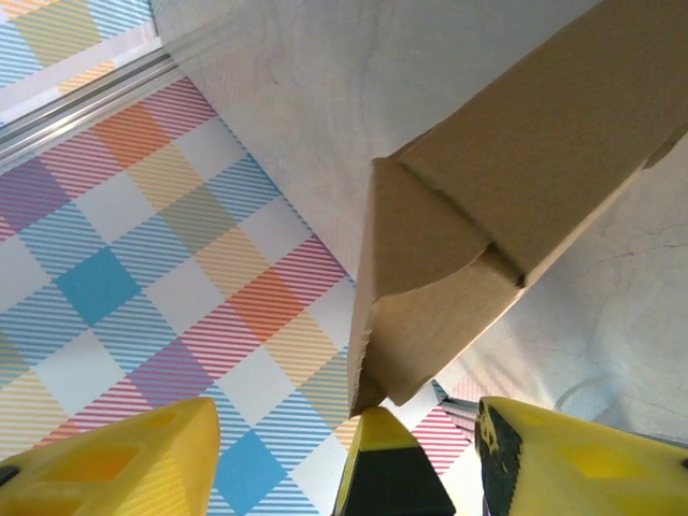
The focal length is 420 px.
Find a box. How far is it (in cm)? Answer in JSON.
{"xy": [478, 203], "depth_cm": 9.5}
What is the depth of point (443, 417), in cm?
69.9
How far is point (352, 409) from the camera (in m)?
0.257
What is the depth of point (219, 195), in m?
0.686
